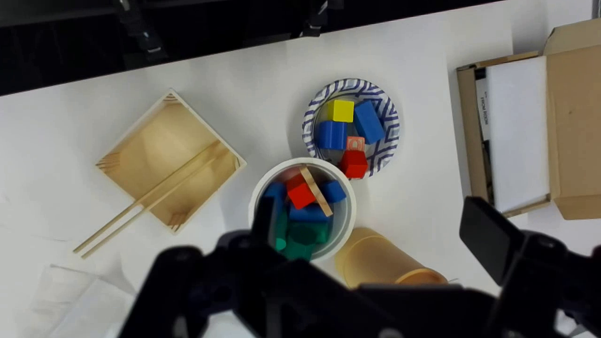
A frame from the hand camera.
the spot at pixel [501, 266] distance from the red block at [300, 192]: 342 millimeters
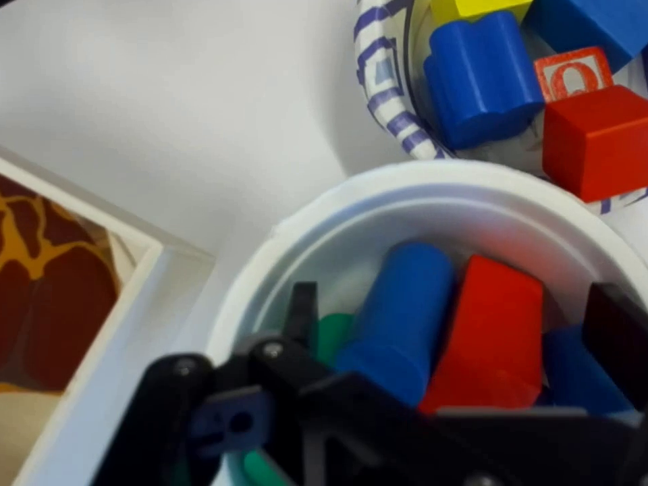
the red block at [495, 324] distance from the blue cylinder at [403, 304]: 30 millimeters
